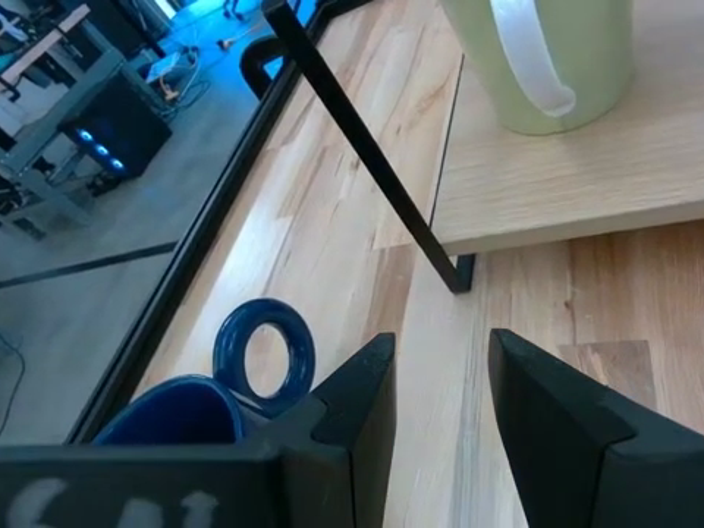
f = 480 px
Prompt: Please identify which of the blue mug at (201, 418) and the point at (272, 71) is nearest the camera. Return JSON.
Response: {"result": "blue mug at (201, 418)"}

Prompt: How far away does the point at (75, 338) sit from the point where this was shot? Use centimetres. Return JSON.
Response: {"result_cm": 240.1}

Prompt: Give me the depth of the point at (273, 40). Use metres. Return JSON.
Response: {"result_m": 0.634}

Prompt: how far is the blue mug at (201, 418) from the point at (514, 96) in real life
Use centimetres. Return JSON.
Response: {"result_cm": 22.2}

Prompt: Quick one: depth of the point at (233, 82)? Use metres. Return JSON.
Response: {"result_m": 3.612}

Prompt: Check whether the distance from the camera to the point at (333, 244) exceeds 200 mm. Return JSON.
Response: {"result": true}

